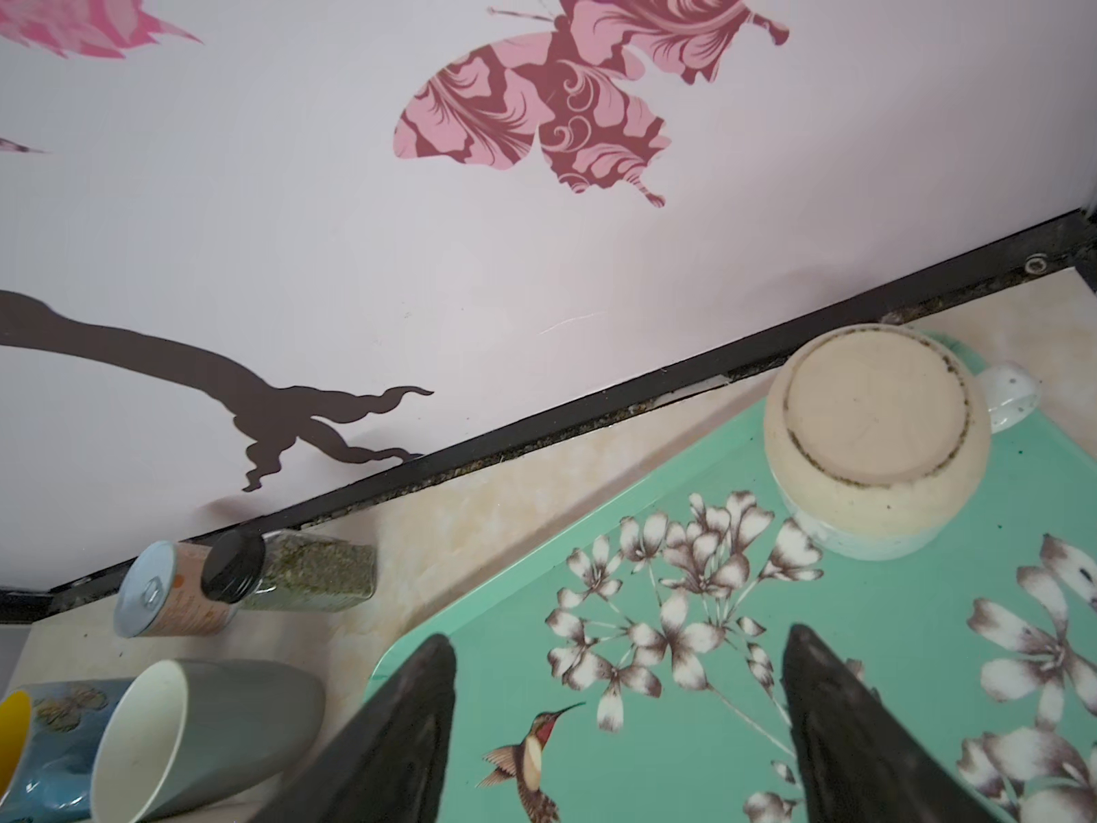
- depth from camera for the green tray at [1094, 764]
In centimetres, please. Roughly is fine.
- approx. 19 cm
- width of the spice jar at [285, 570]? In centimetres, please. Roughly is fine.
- approx. 5 cm
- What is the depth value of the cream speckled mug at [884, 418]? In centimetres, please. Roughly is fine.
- approx. 18 cm
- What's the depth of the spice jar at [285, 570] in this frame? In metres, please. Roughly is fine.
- approx. 0.32 m
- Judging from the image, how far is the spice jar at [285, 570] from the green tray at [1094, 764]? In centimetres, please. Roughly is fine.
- approx. 44 cm
